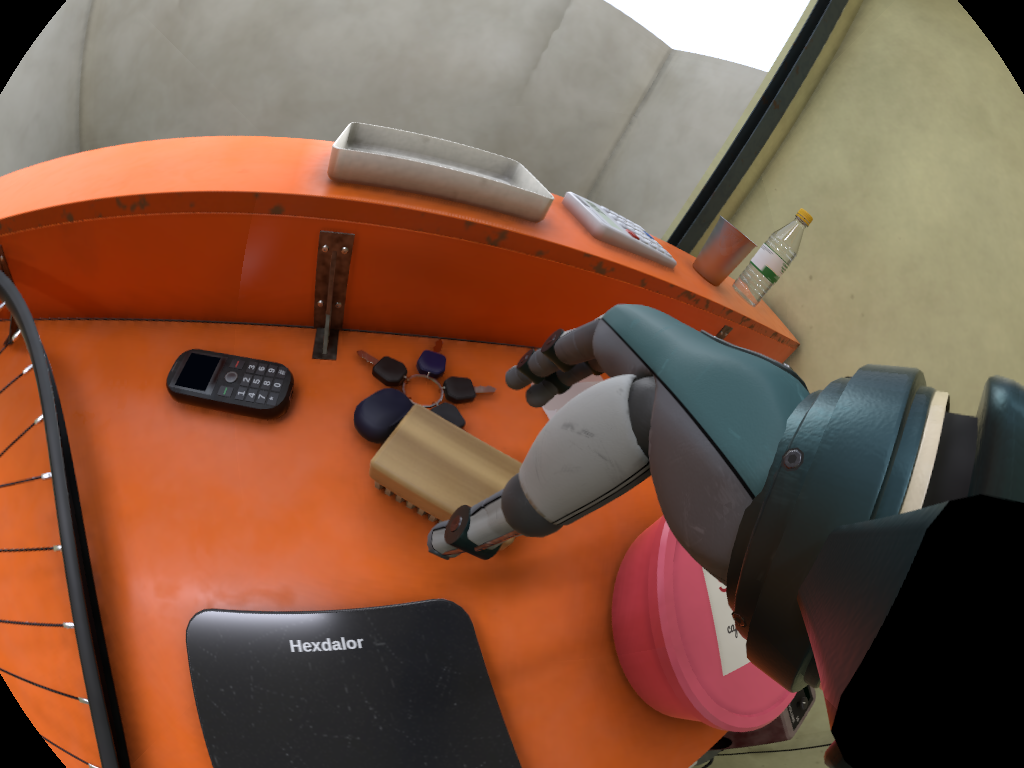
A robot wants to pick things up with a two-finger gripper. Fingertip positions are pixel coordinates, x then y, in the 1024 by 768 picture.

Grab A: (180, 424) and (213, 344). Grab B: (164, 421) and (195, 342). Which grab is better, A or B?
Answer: A

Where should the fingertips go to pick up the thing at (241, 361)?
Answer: [[195, 426], [265, 355]]

